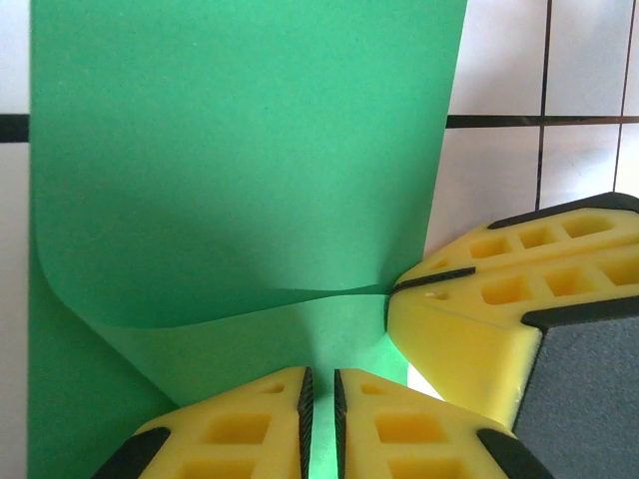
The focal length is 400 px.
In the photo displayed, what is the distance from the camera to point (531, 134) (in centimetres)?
15.4

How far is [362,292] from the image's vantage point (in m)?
0.104

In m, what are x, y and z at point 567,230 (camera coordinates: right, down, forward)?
(0.069, -0.003, 0.107)

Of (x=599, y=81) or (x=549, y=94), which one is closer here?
(x=549, y=94)

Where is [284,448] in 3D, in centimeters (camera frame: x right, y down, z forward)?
(-0.5, 3.1, 6.0)

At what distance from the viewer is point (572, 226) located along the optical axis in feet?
0.352

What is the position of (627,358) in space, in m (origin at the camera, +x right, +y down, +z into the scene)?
(0.058, 0.022, 0.074)

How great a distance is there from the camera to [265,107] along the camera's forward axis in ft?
0.262

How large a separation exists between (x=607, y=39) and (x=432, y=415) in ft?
0.696

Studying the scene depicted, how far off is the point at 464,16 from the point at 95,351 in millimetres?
129

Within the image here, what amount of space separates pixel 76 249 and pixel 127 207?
0.010 m

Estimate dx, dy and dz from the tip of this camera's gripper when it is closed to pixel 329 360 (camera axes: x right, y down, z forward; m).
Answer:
(0.002, -0.004, 0.005)

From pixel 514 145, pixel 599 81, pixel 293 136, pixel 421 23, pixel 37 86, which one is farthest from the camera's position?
pixel 599 81

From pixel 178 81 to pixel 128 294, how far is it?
3.8 cm

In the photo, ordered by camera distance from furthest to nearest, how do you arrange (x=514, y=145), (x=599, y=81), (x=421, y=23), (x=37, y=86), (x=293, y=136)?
(x=599, y=81)
(x=514, y=145)
(x=421, y=23)
(x=293, y=136)
(x=37, y=86)

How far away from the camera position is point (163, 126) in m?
0.068

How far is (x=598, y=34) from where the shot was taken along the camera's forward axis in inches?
7.12

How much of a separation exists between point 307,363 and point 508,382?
0.044m

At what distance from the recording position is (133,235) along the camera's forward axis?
2.62 inches

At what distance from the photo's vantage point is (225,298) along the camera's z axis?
7.9cm

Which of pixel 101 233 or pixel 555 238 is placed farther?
pixel 555 238

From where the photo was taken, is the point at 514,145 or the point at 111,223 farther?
the point at 514,145

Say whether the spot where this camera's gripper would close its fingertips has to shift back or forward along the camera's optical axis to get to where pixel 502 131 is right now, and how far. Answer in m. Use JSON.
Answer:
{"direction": "forward", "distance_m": 0.046}

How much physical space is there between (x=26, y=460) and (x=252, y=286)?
1.82 inches

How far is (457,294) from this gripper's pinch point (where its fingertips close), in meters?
0.039

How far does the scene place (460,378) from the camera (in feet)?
0.301

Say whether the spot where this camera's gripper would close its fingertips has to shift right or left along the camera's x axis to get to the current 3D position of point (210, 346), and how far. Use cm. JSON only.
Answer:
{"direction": "left", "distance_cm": 2.3}
